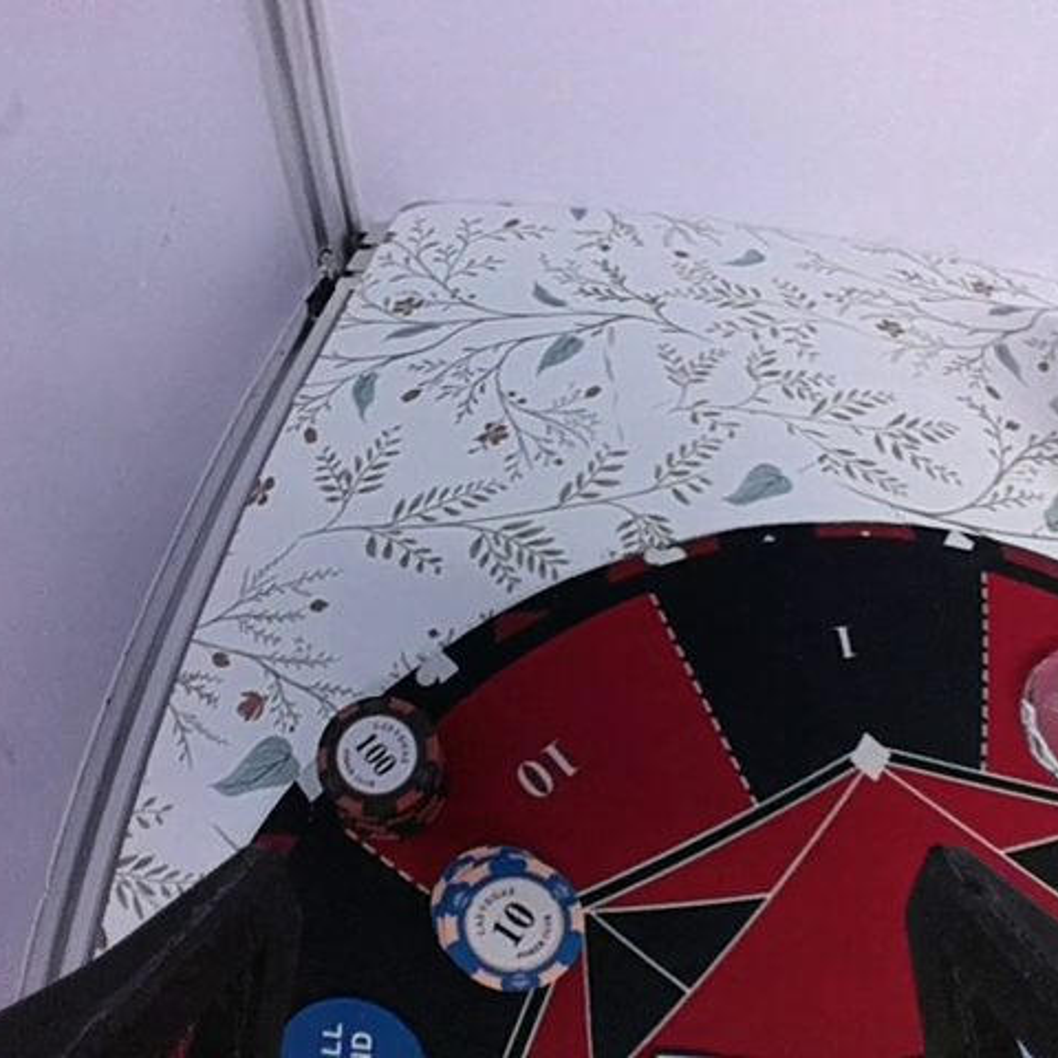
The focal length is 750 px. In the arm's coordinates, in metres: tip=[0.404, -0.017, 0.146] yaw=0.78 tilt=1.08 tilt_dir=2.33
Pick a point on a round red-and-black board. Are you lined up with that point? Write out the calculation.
Round red-and-black board: at (737, 732)
Going straight down, the gripper lands at: (588, 954)
Offset right in the image ≈ 0.051 m
Offset up in the image ≈ 0.075 m
Image right, in the arm's axes = (cos(yaw), sin(yaw)) = (cos(0.78), sin(0.78)) = (0.711, 0.703)
Image up, in the arm's axes = (-sin(yaw), cos(yaw)) = (-0.703, 0.711)
Move = offset right × image right + offset up × image up = 0.051 × (0.711, 0.703) + 0.075 × (-0.703, 0.711) = (-0.016, 0.089) m
Goal = tip + move = (0.404, -0.017) + (-0.016, 0.089) = (0.388, 0.072) m
Length of the move = √((-0.016)² + 0.089²) = 0.090 m
Lined up (within 0.02 m)? 0.090 ≥ 0.02, so no
